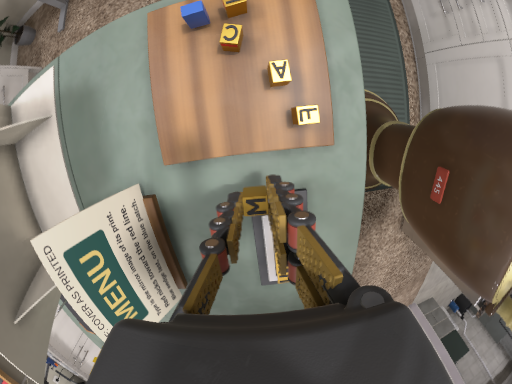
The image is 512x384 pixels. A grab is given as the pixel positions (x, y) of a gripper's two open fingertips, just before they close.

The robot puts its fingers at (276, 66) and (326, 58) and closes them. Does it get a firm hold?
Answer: No

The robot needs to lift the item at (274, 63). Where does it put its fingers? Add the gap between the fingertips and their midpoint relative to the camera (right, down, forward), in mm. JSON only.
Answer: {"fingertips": [[257, 78], [297, 72]], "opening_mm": 41, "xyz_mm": [22, -118, 182]}

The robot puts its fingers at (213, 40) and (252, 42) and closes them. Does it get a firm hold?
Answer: Yes

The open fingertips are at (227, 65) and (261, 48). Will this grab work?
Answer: No

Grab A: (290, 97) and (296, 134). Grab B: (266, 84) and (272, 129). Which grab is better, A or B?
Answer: A

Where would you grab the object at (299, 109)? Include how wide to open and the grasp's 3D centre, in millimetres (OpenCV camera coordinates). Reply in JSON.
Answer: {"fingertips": [[299, 96], [306, 133]], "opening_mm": 41, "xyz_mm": [49, -80, 197]}

